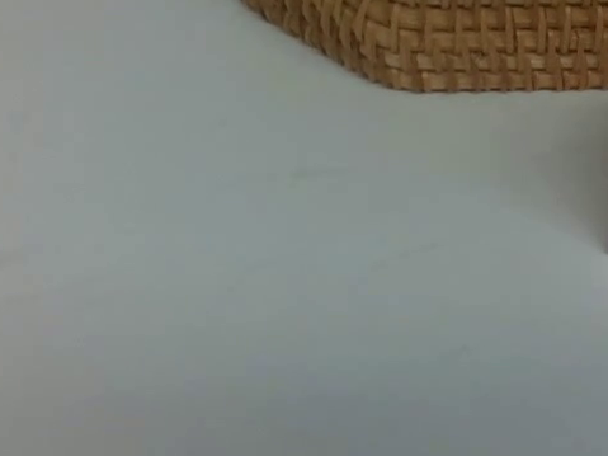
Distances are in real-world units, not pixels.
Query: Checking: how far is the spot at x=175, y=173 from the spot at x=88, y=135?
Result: Just about 25mm.
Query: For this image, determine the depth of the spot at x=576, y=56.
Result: Close to 289mm.
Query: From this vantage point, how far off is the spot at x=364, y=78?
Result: About 304mm from the camera.
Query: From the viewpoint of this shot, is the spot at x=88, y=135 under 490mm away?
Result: yes
